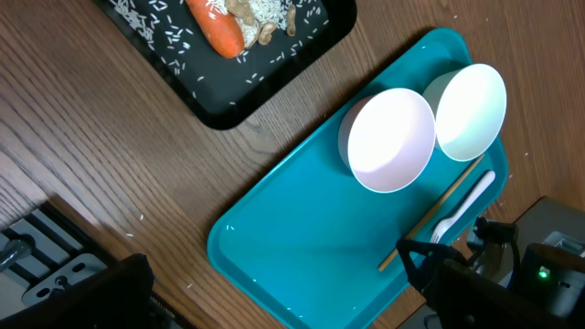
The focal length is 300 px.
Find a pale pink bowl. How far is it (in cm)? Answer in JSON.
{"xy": [387, 131], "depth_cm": 36.8}
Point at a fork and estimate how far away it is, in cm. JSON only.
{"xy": [443, 225], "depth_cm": 46.5}
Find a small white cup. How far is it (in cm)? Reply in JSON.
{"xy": [463, 95], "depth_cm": 38.8}
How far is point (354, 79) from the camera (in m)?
0.350
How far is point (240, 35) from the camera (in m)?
0.270
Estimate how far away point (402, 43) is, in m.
0.361
